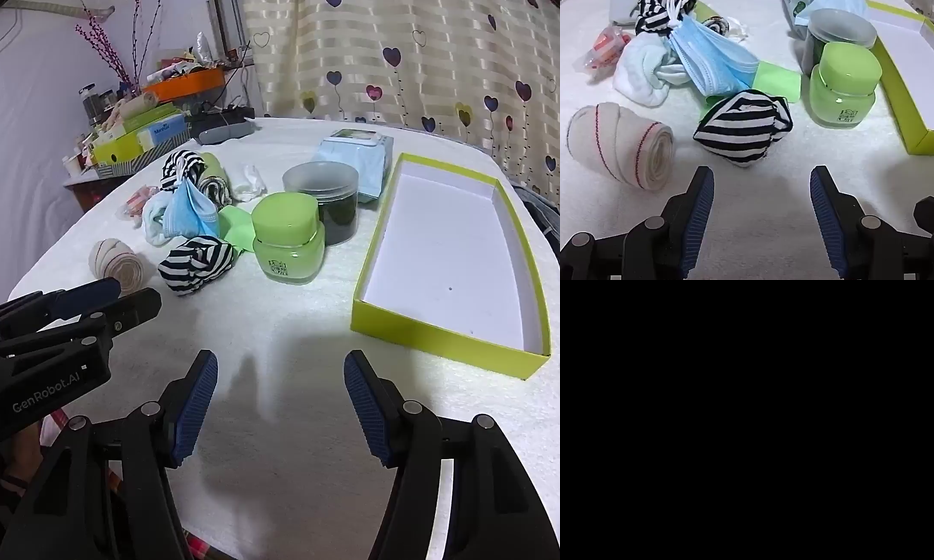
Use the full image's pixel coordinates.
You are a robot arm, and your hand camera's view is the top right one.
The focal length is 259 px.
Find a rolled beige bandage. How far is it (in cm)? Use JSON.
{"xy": [621, 146], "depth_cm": 13.4}
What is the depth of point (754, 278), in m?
0.125
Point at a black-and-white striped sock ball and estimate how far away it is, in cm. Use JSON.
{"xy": [745, 130], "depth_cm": 17.0}
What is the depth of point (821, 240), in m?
0.146
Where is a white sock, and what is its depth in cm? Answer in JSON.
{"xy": [641, 70], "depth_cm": 19.4}
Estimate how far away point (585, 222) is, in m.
0.131
